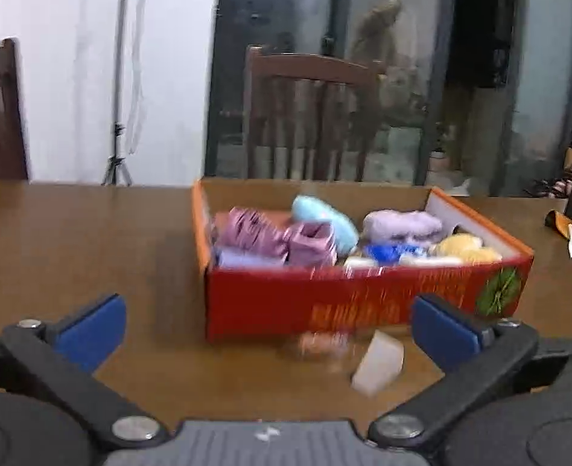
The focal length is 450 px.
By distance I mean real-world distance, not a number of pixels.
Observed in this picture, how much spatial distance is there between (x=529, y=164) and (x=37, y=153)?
264.8 centimetres

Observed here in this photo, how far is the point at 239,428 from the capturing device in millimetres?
66

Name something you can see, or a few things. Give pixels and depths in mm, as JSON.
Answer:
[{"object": "lilac headband", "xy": [402, 220], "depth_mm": 554}, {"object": "white block", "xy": [377, 365], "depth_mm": 328}, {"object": "yellow plush", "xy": [459, 245], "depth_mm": 466}, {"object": "light blue plush", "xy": [325, 215], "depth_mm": 503}, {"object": "pink satin scrunchie", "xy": [271, 238], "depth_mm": 427}, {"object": "blue tissue pack", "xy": [385, 251], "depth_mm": 496}]

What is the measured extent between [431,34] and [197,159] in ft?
4.415

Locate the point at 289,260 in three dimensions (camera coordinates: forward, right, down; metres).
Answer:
(0.446, 0.003, 0.027)

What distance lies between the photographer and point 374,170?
237.7 cm

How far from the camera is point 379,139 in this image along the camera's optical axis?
2.302 meters

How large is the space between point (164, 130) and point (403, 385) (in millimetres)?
1781

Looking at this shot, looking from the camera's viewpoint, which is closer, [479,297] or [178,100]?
[479,297]

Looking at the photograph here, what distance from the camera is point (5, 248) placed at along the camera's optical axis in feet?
1.460

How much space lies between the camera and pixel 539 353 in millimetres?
89

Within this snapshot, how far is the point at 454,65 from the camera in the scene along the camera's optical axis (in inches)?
88.17

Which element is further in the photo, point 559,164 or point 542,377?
point 559,164

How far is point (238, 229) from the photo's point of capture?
0.428m

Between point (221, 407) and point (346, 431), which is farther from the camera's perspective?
point (221, 407)

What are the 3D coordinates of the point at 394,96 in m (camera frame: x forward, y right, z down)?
(2.206, 0.563, -0.692)

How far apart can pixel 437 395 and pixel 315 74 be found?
1.299 metres

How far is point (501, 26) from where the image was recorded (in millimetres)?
2173
